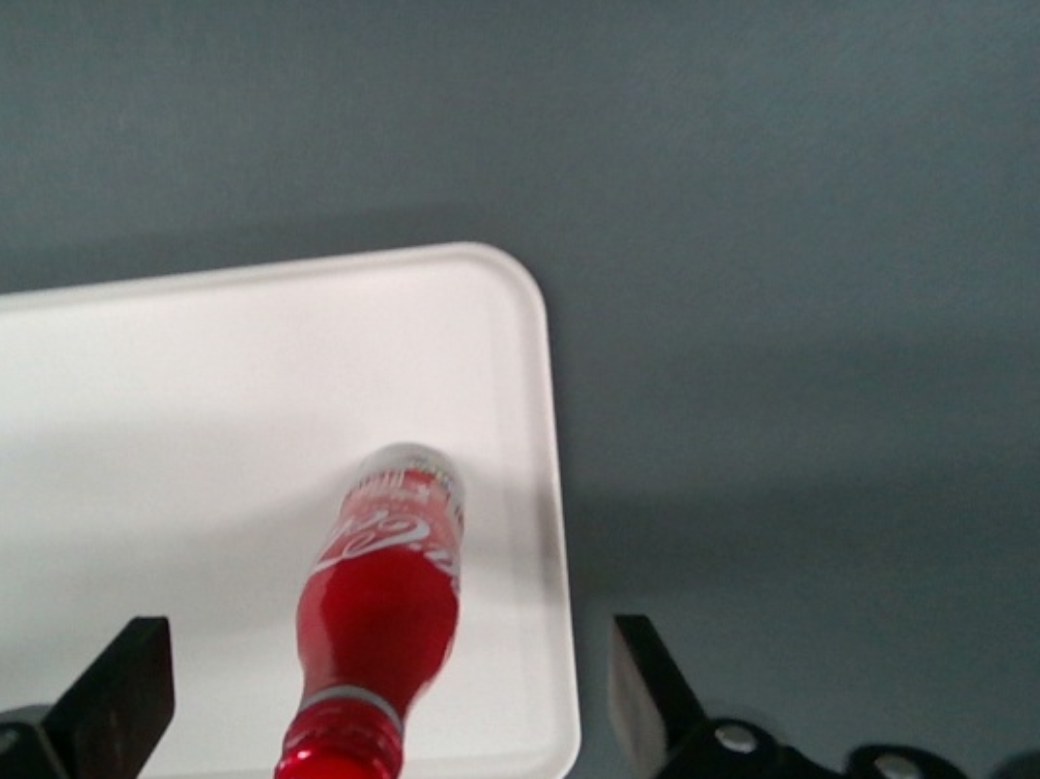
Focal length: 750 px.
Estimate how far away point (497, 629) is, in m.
0.353
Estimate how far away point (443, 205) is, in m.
0.323
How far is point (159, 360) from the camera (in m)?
0.337
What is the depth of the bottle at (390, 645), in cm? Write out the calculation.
Actual span ≈ 4.4 cm
Opposite edges: (296, 627), (446, 657)
Apparent span = √((446 − 296)² + (657 − 627)²) = 153 px
Distance = focal length × actual span ÷ apparent span = 750 × 4.4 ÷ 153 = 21.6 cm
